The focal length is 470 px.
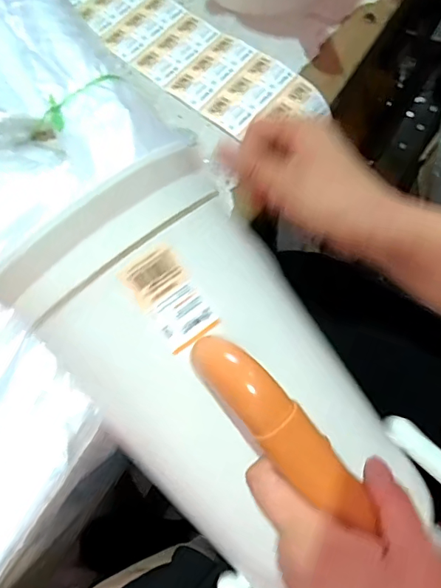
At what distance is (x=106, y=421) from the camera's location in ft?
1.03

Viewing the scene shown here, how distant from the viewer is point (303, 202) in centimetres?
32.4

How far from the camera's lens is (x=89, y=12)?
61.8 centimetres

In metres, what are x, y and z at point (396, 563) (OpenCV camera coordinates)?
(0.081, 0.124, 0.204)

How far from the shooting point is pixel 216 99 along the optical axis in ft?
1.76

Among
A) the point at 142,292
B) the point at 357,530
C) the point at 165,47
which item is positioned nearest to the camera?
the point at 357,530

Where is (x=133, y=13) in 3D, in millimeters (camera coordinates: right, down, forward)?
(-102, -336, 610)

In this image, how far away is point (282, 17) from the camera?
0.58 m

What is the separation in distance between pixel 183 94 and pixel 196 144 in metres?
0.07

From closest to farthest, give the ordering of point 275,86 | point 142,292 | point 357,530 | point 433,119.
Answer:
1. point 357,530
2. point 142,292
3. point 275,86
4. point 433,119

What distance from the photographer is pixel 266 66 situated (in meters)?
0.54

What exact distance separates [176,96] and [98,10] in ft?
0.57

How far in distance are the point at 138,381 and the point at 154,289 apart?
0.08 meters

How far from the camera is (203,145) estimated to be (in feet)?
1.70

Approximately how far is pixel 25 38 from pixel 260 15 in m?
0.27

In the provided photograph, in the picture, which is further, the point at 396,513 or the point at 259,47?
the point at 259,47

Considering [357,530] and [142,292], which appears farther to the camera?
[142,292]

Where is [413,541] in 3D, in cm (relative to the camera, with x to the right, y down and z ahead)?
(9.2, 11.8, 21.0)

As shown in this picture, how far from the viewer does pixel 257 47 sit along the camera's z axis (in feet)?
1.88

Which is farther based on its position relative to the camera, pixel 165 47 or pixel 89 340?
pixel 165 47

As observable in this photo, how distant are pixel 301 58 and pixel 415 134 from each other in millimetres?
900

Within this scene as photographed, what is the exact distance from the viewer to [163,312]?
0.870ft

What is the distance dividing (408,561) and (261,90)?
472 millimetres
